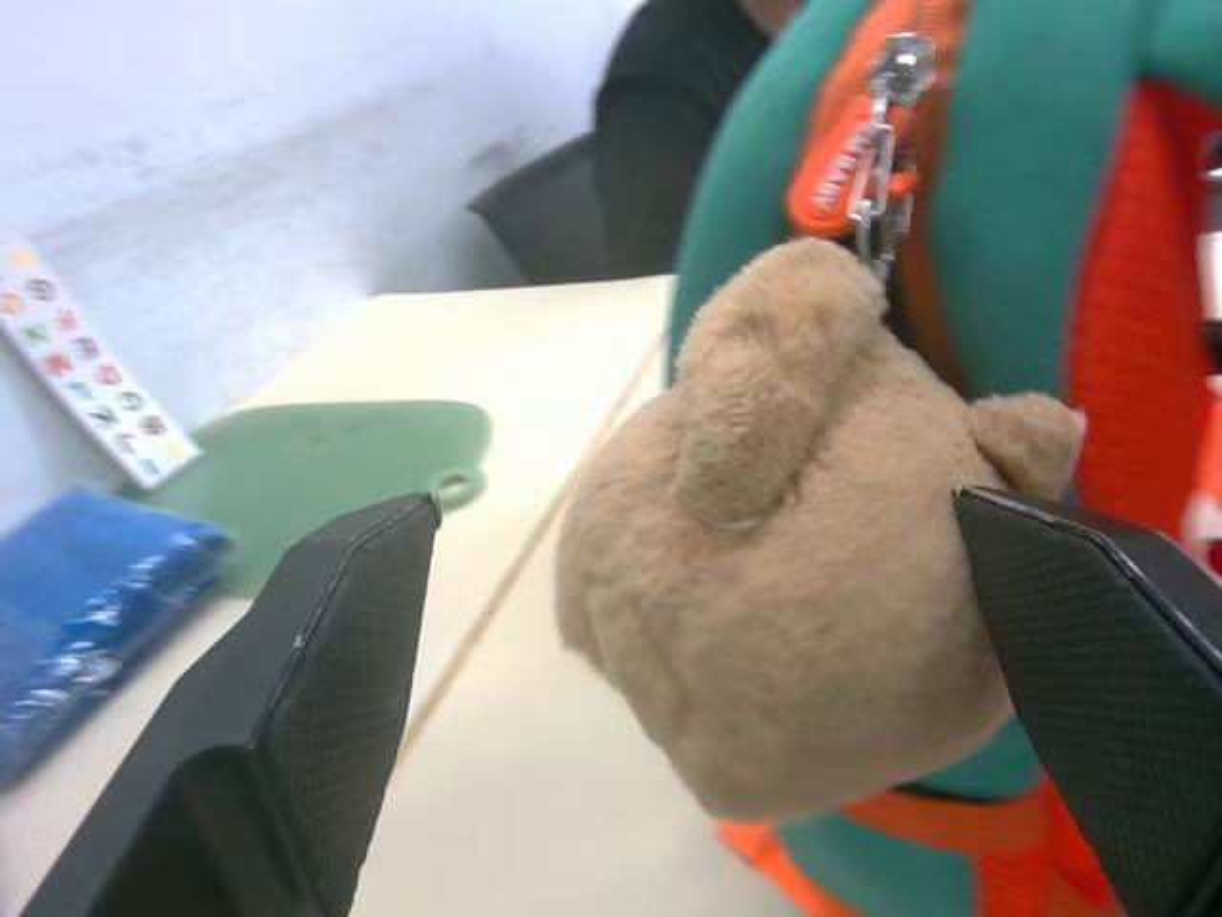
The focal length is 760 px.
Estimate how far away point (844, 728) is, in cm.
9.3
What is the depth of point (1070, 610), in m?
0.076
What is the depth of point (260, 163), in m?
0.683
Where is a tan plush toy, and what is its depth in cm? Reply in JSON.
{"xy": [802, 556], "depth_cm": 9.2}
